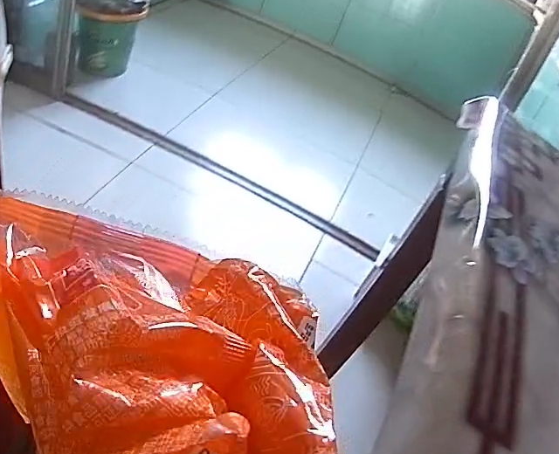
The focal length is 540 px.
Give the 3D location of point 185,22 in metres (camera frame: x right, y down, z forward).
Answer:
(-0.407, -1.001, 2.451)

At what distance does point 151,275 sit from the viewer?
0.384 feet

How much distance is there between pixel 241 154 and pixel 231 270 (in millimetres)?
1653

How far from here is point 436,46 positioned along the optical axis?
8.264 feet

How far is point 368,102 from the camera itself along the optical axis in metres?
2.433

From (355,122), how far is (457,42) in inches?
30.84

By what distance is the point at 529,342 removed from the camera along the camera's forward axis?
39.2 cm

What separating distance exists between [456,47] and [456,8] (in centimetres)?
20.2

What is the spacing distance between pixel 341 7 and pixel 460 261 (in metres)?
2.423

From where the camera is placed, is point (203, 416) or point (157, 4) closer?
point (203, 416)

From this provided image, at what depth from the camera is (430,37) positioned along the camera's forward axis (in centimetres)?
250.5

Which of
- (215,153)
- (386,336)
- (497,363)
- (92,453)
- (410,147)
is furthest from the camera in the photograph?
(410,147)

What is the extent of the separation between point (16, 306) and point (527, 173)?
0.659 meters

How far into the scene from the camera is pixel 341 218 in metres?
1.700

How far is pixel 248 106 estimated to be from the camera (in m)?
2.012

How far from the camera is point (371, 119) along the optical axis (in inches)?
91.01

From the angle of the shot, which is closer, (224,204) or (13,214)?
(13,214)

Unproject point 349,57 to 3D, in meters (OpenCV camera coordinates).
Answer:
(0.395, -0.887, 2.717)

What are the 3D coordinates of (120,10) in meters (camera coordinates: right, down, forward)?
(-0.507, -0.763, 1.698)

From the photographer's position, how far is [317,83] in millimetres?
2391

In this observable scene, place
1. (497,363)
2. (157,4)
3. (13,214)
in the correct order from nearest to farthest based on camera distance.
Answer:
(13,214) < (497,363) < (157,4)

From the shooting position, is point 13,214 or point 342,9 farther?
point 342,9

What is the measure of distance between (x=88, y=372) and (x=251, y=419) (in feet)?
0.097
